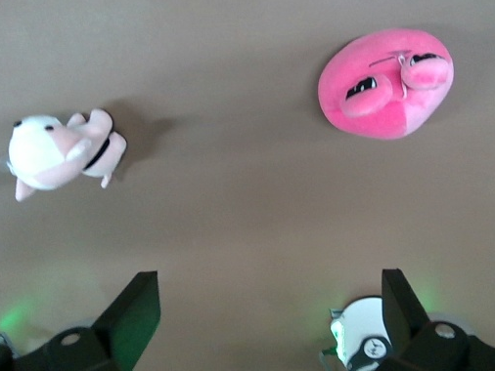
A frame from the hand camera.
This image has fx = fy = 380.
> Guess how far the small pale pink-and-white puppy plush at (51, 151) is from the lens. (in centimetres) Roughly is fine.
57
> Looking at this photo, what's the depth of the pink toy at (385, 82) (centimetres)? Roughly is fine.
43
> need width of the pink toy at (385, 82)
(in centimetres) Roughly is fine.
18
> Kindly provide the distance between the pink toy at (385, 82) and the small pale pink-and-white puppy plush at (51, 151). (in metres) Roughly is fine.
0.50
